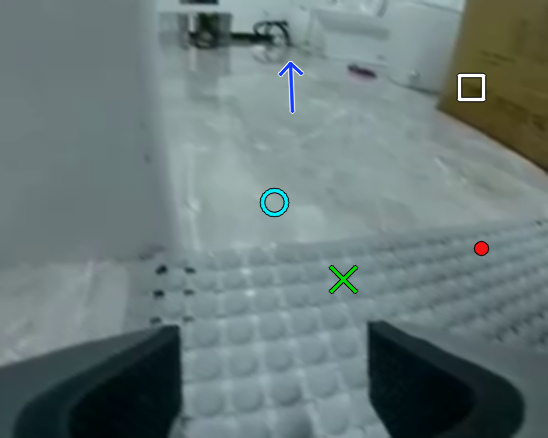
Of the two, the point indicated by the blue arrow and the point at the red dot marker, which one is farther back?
The point indicated by the blue arrow.

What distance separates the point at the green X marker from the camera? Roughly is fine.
Approximately 28 centimeters.

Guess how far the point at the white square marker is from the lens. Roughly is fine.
Approximately 76 centimeters.

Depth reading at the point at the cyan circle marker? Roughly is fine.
Approximately 38 centimeters.

